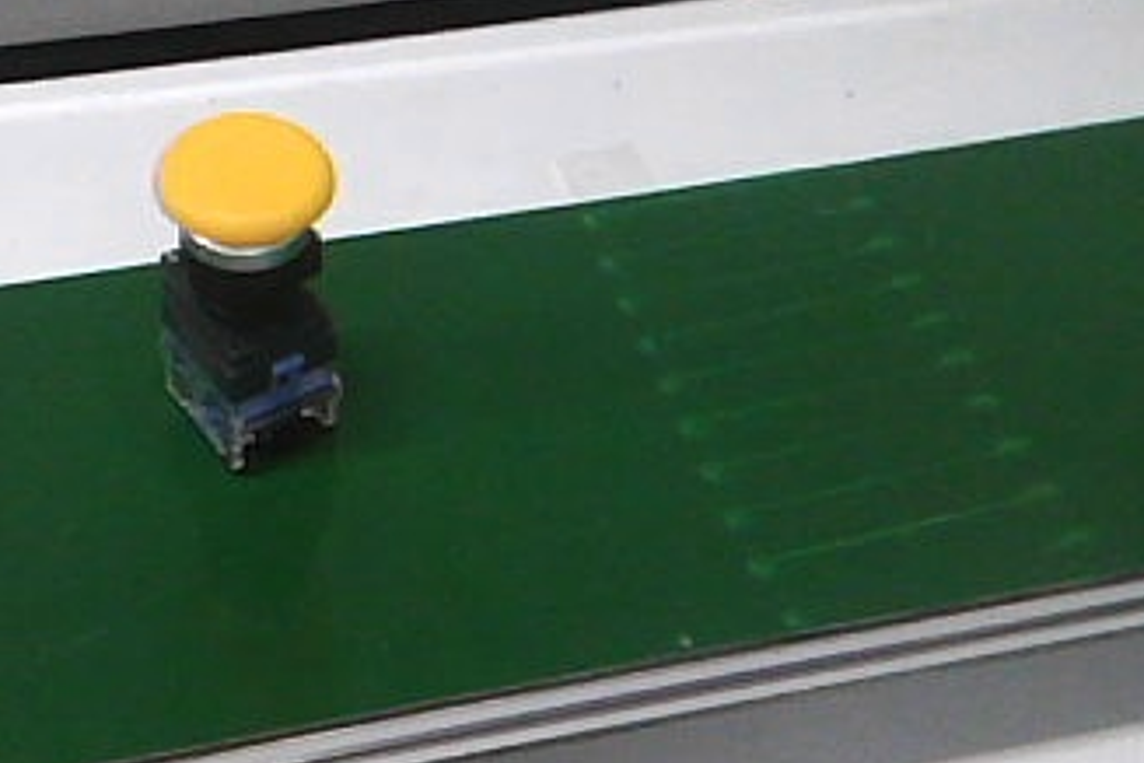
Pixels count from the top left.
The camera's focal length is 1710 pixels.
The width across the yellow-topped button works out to 1.4 inches.
